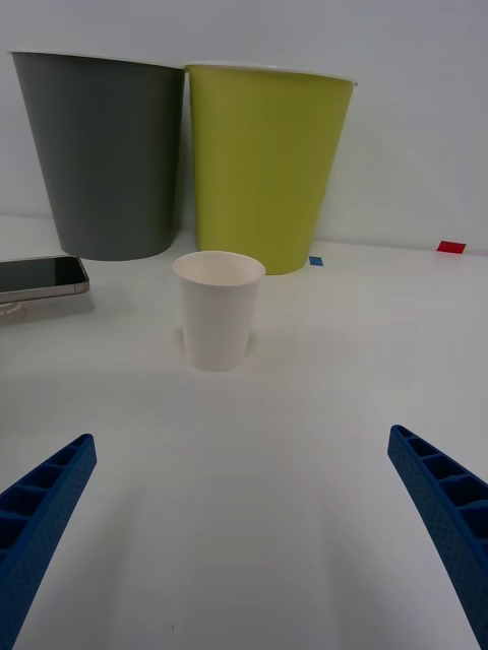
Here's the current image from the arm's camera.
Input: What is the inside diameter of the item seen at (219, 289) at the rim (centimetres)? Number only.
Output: 6.5
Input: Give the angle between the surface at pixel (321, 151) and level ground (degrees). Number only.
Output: 80
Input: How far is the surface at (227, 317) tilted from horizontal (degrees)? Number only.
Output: 80
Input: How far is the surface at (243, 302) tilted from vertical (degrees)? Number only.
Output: 11
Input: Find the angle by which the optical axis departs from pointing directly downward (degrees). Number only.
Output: 61
